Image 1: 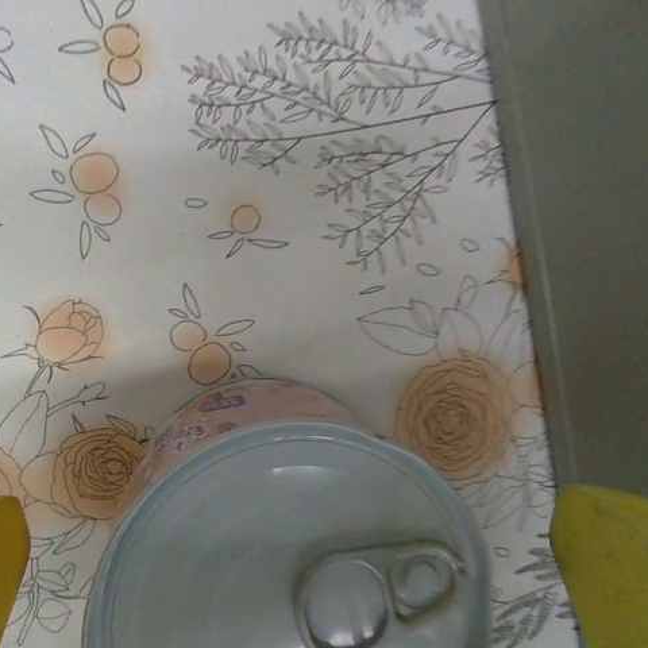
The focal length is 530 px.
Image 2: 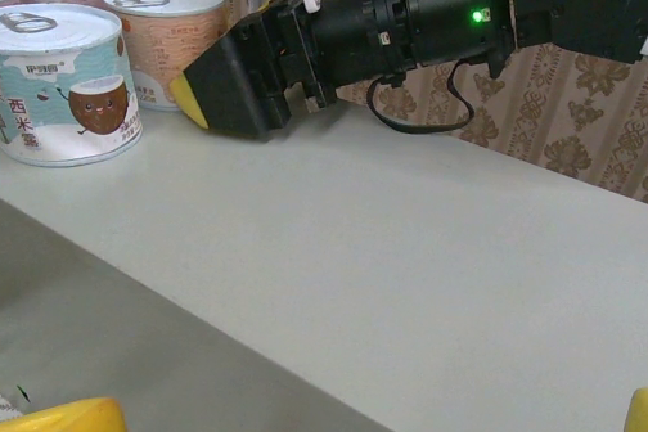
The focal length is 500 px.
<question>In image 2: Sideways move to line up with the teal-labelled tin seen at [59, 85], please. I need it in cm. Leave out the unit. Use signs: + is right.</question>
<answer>-15.2</answer>
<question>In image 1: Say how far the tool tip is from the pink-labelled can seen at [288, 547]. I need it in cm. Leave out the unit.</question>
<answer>0.5</answer>
